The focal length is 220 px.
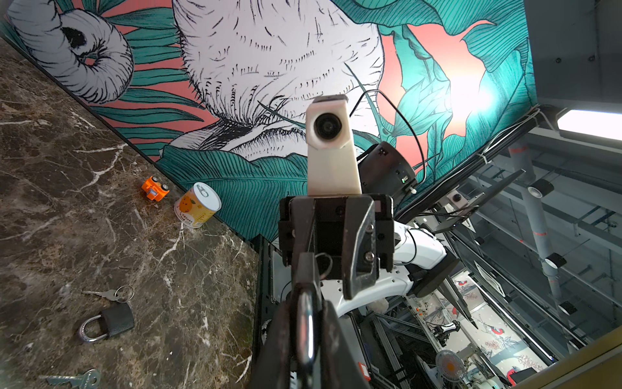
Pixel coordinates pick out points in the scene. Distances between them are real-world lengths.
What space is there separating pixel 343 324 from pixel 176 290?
656mm

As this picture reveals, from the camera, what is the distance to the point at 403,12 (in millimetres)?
525

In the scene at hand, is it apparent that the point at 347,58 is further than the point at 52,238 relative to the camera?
Yes

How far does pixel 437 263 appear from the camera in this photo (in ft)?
1.313

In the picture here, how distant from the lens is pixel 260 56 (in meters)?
0.524

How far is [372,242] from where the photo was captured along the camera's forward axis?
0.171 meters

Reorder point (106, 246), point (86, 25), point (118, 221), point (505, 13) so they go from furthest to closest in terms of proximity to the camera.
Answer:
1. point (505, 13)
2. point (86, 25)
3. point (118, 221)
4. point (106, 246)

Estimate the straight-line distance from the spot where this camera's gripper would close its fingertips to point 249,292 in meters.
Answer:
0.466

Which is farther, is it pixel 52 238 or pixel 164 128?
pixel 164 128

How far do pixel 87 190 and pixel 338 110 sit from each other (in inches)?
16.33

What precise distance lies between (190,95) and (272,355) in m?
0.602

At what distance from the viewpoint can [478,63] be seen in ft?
1.964

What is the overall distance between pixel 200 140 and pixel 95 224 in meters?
0.310

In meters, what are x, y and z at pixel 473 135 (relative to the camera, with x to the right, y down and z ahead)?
(0.538, -0.156, 0.693)

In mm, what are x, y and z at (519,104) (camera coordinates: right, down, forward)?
(669, -241, 676)

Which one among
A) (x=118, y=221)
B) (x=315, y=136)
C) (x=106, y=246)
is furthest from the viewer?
(x=118, y=221)

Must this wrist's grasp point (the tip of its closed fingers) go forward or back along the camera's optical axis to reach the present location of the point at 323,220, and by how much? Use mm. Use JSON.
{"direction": "forward", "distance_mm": 93}

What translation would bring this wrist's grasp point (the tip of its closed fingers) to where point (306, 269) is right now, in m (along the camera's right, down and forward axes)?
(0.002, -0.018, 0.000)

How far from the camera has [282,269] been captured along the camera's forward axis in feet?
2.255

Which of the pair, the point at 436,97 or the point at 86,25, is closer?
the point at 86,25

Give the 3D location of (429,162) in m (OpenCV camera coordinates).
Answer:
(0.406, -0.076, 0.710)

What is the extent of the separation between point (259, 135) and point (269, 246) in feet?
1.118

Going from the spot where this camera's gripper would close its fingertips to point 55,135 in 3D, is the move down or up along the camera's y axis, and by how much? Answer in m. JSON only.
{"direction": "up", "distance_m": 0.129}

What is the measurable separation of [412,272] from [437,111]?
47.0cm

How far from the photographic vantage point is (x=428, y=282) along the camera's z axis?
406 millimetres

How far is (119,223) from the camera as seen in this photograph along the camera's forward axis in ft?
1.160

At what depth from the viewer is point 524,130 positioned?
2.283 feet
